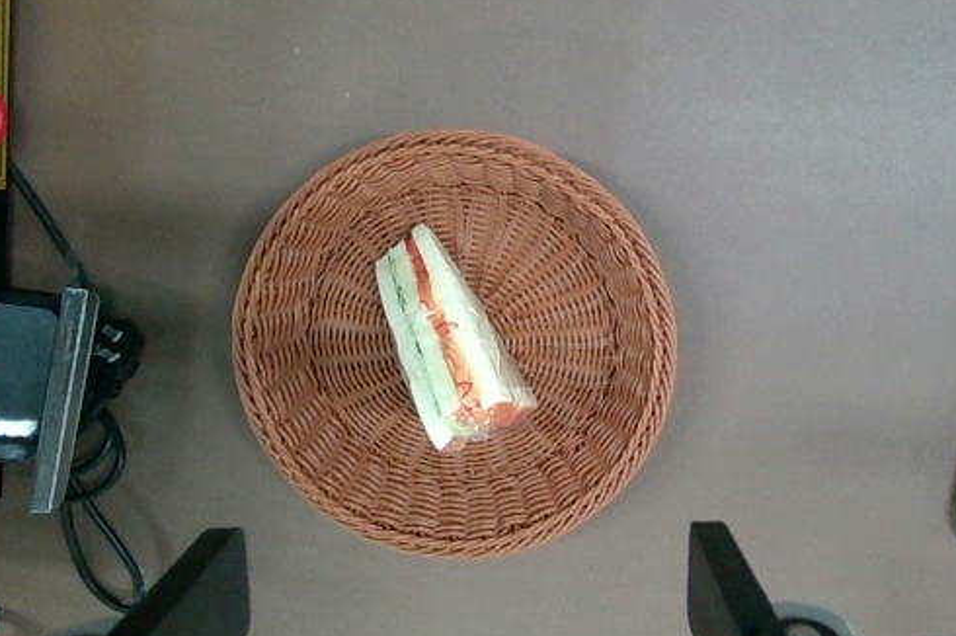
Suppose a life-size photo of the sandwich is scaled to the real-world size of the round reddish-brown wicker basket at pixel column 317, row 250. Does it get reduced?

No.

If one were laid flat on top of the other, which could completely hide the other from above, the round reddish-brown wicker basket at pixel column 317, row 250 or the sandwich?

The round reddish-brown wicker basket.

